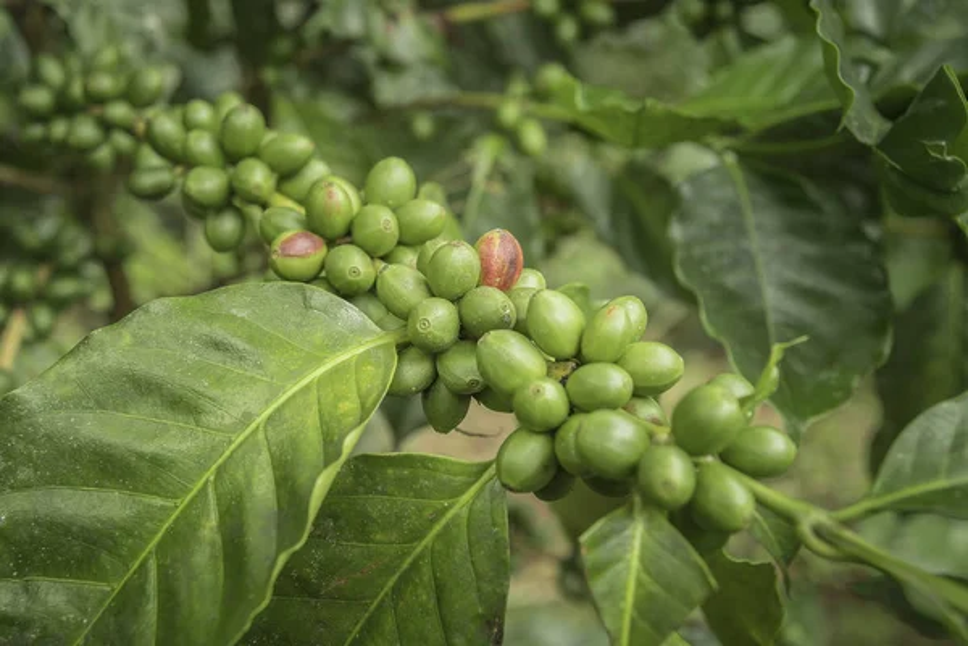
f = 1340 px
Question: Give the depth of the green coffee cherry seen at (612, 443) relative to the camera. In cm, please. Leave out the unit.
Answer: 25.9

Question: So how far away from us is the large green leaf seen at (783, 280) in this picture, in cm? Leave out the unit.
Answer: 38.4

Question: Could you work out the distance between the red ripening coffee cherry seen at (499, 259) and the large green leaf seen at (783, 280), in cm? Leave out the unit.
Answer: 11.8

